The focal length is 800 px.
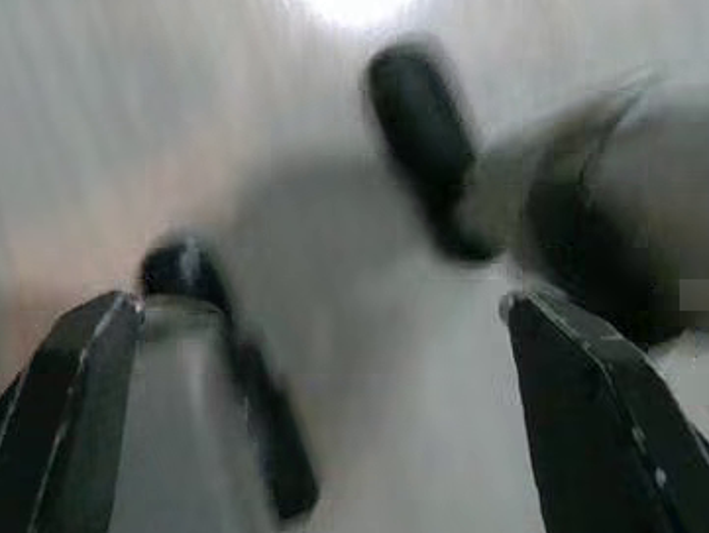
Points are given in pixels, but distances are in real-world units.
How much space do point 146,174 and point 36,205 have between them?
3.39 inches

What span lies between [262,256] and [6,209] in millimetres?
198

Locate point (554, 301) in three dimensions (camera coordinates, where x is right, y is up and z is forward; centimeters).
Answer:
(2.6, -0.4, 10.8)

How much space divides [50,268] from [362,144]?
0.259 metres

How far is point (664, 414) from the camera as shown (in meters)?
0.084

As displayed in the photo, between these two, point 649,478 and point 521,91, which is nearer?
point 649,478

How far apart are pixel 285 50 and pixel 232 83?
1.90 inches

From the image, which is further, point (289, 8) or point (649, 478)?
point (289, 8)

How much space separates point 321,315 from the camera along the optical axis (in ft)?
2.116

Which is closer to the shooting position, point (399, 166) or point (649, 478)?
point (649, 478)

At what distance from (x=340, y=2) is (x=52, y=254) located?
0.294 m

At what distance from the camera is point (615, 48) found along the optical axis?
65.9 centimetres

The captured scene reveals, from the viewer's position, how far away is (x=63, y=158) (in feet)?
1.908

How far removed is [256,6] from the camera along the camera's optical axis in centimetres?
59.2

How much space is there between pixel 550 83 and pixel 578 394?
1.949 feet

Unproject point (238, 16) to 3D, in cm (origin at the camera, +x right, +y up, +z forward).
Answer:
(-8.8, 18.9, 59.1)

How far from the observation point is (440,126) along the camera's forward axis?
613mm

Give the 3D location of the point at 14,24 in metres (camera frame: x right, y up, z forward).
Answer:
(-0.248, 0.176, 0.555)

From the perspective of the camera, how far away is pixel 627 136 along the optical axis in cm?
29.2

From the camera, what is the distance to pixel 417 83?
0.607 meters

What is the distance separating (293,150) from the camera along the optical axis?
0.617m
